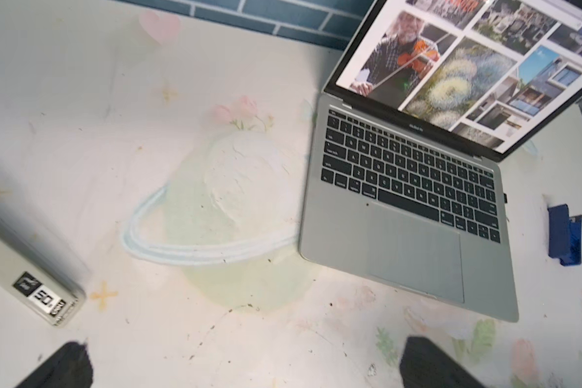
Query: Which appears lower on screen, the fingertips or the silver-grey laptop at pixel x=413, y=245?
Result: the fingertips
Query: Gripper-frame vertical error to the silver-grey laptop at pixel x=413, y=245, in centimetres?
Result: 19.1 centimetres down
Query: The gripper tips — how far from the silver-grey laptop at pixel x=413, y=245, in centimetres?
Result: 38.5 centimetres
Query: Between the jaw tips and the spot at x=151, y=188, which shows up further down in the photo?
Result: the jaw tips
